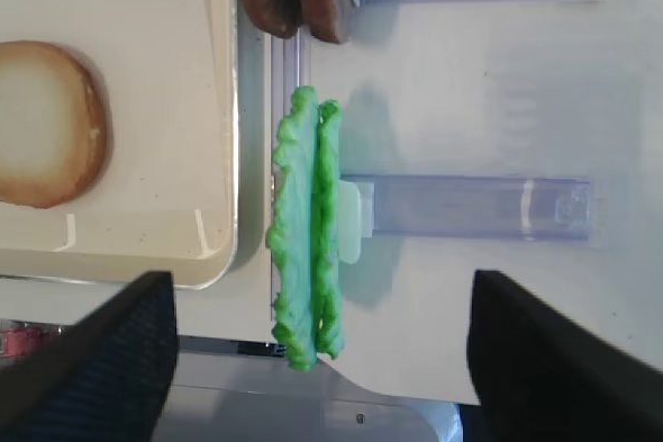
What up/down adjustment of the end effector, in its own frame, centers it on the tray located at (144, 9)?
Move 50 millimetres up.

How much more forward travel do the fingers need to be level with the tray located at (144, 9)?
Estimated 227 millimetres.

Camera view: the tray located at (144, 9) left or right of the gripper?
My answer: left.

